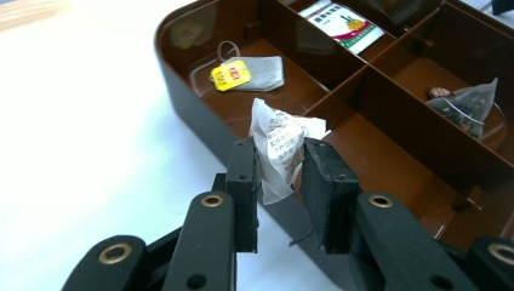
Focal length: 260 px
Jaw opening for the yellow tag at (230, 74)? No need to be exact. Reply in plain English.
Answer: The real-world width of the yellow tag at (230, 74) is close to 3 cm.
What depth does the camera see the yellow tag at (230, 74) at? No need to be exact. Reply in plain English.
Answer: The distance between the lens and the yellow tag at (230, 74) is 24 cm.
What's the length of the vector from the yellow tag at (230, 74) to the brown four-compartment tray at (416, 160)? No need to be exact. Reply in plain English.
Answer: The distance of the yellow tag at (230, 74) from the brown four-compartment tray at (416, 160) is about 18 cm.
